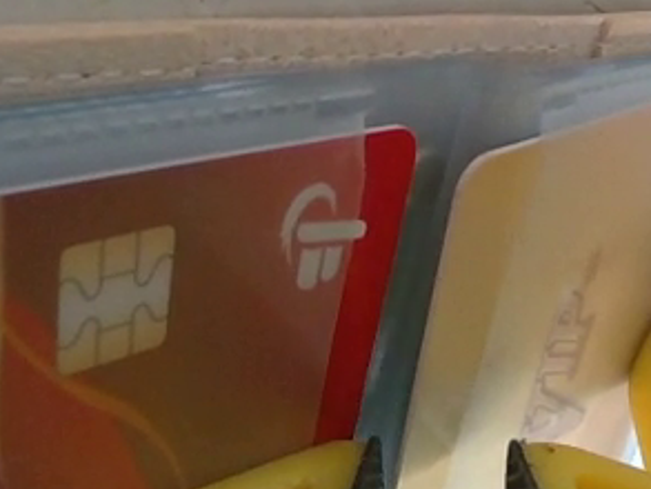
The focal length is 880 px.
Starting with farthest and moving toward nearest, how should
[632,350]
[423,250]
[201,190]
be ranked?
[632,350], [423,250], [201,190]

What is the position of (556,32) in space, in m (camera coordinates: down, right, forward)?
(-0.022, 0.024, 0.086)

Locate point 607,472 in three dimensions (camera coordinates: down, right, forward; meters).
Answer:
(0.021, 0.026, 0.080)

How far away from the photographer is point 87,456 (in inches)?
2.84

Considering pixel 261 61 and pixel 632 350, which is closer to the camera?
pixel 261 61

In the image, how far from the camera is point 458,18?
3.08 inches

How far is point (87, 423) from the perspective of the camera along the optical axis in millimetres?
71

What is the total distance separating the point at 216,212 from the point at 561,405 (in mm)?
67

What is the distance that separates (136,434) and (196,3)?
3.5cm

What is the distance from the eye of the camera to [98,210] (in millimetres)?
63

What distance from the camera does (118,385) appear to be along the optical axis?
0.071 m

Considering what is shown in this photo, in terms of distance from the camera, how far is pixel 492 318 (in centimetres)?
9.6

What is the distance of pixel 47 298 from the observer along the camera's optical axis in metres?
0.064

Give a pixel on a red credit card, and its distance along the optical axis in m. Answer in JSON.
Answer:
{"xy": [76, 312], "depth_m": 0.066}

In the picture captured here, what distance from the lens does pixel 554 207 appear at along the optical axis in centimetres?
9.4

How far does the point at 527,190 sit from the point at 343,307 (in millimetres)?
23

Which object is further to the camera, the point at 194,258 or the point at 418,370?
the point at 418,370
